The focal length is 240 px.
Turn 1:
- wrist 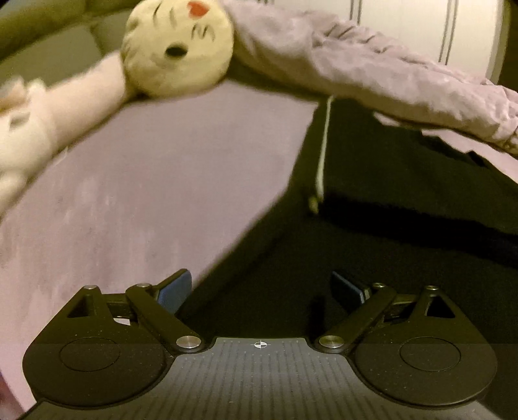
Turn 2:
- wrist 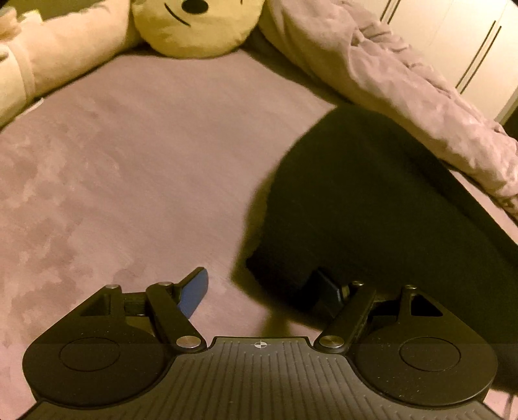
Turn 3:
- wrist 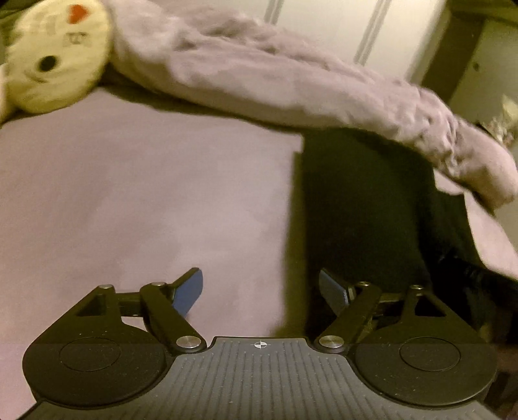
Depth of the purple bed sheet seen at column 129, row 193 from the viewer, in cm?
The distance from the camera to the purple bed sheet seen at column 129, row 193 is 26.1 cm.

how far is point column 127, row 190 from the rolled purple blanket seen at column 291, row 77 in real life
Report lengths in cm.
The rolled purple blanket seen at column 291, row 77 and point column 127, row 190 sit about 37.4 cm from each other.

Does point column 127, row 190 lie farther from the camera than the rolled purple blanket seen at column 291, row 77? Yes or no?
No

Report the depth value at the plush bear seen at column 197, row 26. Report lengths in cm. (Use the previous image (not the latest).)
Seen from the camera, the plush bear seen at column 197, row 26 lies at a depth of 33.2 cm.

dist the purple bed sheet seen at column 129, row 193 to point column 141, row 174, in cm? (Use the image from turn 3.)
The direct distance between the purple bed sheet seen at column 129, row 193 and point column 141, row 174 works out to 3.7 cm.

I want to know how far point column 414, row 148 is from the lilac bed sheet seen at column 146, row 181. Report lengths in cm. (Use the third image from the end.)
The lilac bed sheet seen at column 146, row 181 lies at a distance from point column 414, row 148 of about 36.7 cm.

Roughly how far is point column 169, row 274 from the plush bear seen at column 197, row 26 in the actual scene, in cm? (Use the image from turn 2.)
The Euclidean distance from point column 169, row 274 to the plush bear seen at column 197, row 26 measures 42.6 cm.

